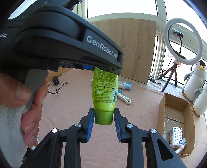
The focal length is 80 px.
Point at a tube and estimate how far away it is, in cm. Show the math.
Location: (105, 93)
Edges: (92, 96), (117, 96)
Size in the image = 117 - 92 = 25 px
Physical size ≈ 3.7 cm
Depth = focal length × physical size / size in the image = 80 × 3.7 / 25 = 11.8 cm
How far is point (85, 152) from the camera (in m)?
0.18
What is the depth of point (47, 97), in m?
0.39
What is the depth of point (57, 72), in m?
0.58
